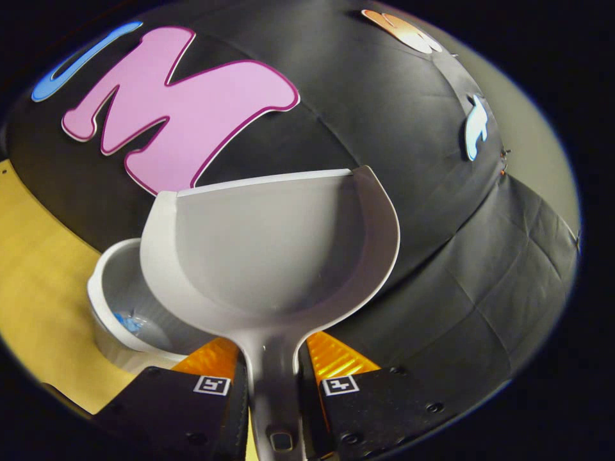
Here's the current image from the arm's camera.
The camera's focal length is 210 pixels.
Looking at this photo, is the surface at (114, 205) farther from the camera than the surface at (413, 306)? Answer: No
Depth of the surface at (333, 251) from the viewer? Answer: 16.5 centimeters
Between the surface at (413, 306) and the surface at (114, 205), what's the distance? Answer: 76.6 centimeters
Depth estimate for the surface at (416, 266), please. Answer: 52.4 centimeters
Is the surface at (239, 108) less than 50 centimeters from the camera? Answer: Yes
